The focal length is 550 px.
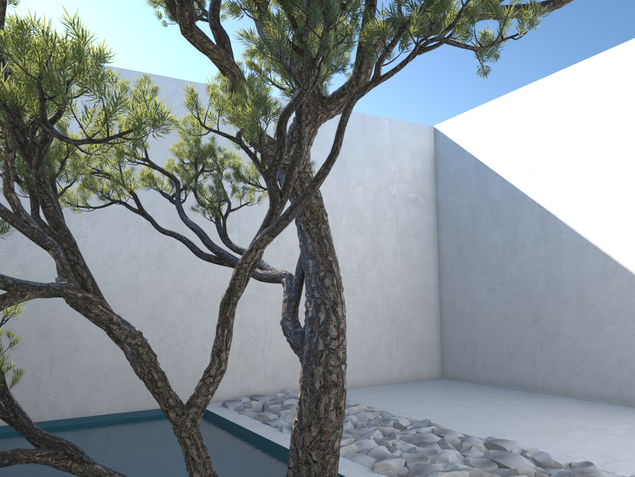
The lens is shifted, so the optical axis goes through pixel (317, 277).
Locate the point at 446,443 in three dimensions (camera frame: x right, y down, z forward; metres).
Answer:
(0.71, 0.91, 3.01)

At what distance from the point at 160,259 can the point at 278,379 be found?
1.49 meters

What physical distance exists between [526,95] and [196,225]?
12.9 feet

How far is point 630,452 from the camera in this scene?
287cm

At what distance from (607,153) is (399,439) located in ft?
9.30

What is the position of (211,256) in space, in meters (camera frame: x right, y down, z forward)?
(-0.43, -0.09, 2.20)

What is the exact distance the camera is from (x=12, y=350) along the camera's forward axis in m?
3.95

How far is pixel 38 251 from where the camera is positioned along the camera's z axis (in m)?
4.07

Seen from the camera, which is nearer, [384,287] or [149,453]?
[149,453]

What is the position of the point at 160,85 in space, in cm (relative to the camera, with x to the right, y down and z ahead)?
(-131, -161, 459)

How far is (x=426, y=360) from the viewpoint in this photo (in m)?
5.83

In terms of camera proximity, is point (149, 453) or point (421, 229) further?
point (421, 229)

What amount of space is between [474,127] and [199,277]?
123 inches

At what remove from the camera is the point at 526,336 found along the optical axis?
495cm

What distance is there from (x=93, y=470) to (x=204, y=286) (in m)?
3.16

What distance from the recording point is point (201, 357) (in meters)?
4.63

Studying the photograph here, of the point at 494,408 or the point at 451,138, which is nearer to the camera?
the point at 494,408

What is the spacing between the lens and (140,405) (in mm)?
4368

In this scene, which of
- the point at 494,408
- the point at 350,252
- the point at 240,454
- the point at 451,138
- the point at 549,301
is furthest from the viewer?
the point at 451,138

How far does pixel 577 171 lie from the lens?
4526 millimetres

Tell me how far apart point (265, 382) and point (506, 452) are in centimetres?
259

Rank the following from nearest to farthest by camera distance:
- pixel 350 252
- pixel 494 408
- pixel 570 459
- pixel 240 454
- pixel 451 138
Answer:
pixel 570 459, pixel 240 454, pixel 494 408, pixel 350 252, pixel 451 138

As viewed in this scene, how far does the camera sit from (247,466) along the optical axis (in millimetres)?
2940
